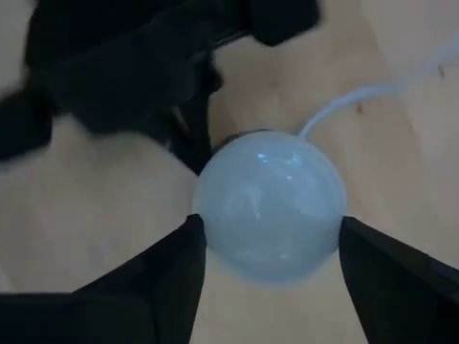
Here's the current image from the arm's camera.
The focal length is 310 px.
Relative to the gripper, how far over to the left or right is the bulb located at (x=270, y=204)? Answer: Left: 0.1 cm
